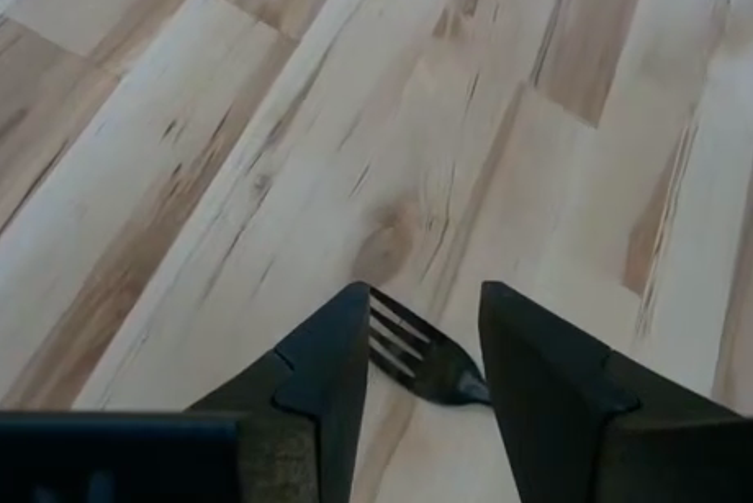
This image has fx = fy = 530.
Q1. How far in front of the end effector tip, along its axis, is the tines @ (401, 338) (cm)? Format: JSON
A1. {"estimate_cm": 6.5}

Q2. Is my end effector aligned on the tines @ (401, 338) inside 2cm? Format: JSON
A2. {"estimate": false}

